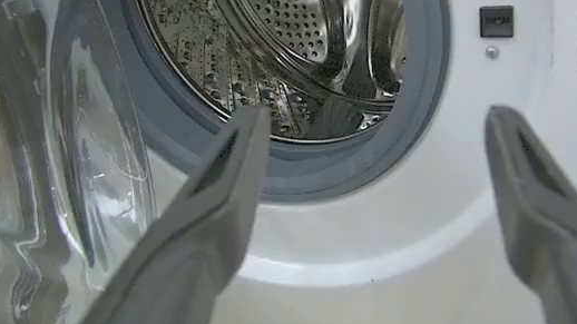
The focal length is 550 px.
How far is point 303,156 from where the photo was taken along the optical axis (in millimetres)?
501

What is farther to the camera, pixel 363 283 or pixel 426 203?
pixel 363 283

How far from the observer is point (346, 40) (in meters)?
0.815

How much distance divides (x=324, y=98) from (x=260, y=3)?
0.174 m

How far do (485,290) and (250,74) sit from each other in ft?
1.599

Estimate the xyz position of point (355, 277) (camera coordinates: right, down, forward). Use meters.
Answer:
(0.061, 0.103, 0.505)

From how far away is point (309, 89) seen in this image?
33.61 inches

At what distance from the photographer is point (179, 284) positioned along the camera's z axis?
81mm

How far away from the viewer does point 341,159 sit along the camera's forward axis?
0.467 meters

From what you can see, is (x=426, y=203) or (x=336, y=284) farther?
(x=336, y=284)

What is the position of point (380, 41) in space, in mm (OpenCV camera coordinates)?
(135, -178, 792)

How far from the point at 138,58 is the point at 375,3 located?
0.347 metres

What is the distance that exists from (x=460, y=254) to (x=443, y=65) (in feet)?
0.519

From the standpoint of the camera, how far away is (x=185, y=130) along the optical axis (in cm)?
55.0

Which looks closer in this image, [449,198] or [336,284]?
[449,198]

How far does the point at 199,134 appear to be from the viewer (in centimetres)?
55.5

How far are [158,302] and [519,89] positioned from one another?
340mm

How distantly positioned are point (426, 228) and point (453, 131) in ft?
0.317

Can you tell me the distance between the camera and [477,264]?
436mm

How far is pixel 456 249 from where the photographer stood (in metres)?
0.438

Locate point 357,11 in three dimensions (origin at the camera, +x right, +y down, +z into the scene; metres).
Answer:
(0.099, -0.221, 0.784)
